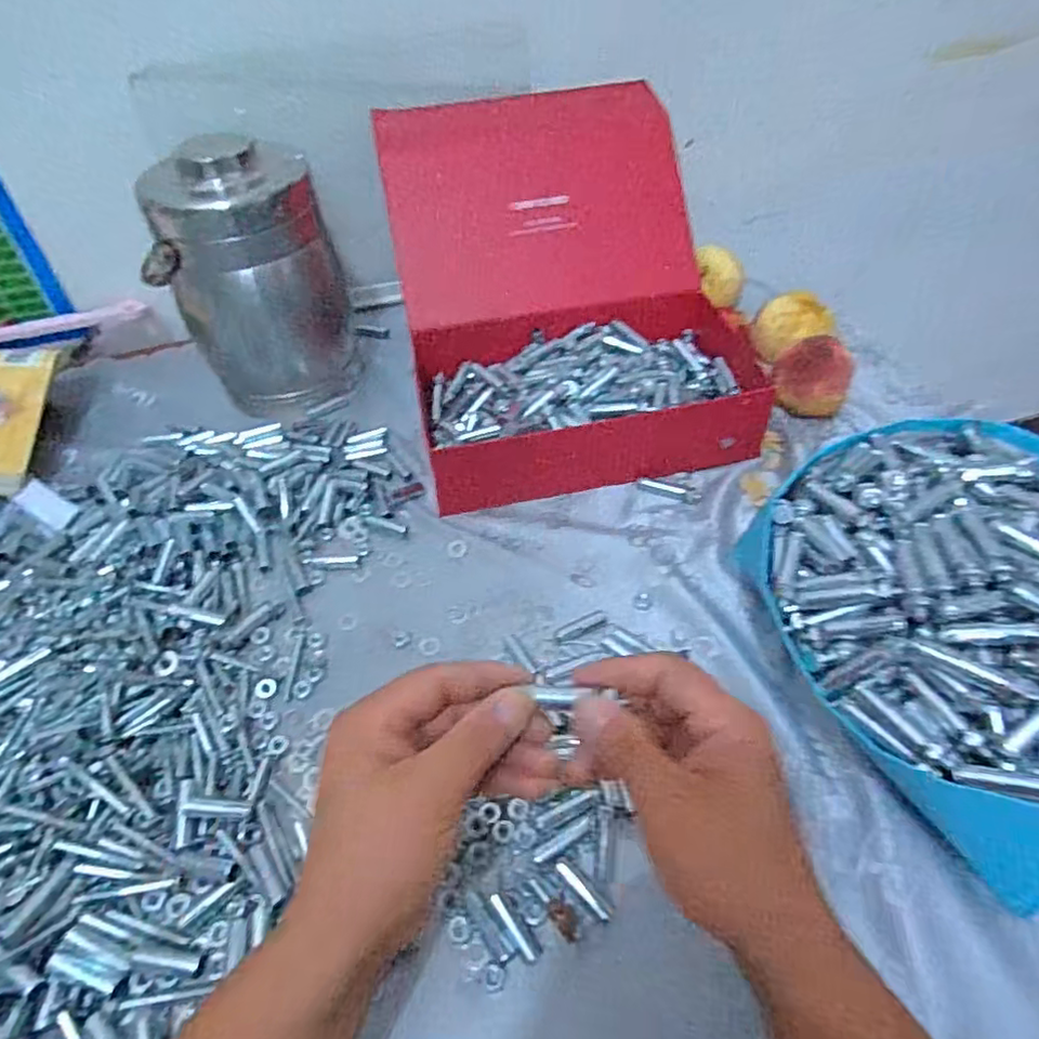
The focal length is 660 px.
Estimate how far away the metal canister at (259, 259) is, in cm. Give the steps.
Opposite edges: (198, 136), (294, 417)
Actual size ≈ 28.4 cm
Apparent size = √((294 - 198)² + (417 - 136)²) = 297 px
Distance from the camera = focal length × actual size / apparent size = 660 × 28.4 / 297 = 63.1 cm
